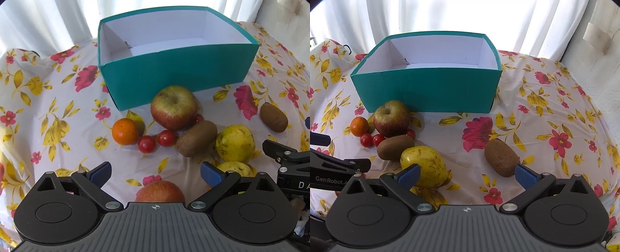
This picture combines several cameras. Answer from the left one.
the yellow fruit at pixel (235, 143) depth estimate (m)	0.165
the apple at pixel (174, 107) distance from lens (m)	0.191
farther target (the teal box at pixel (180, 75), the kiwi at pixel (196, 140))	teal box
depth to the point at (151, 46) (m)	0.345
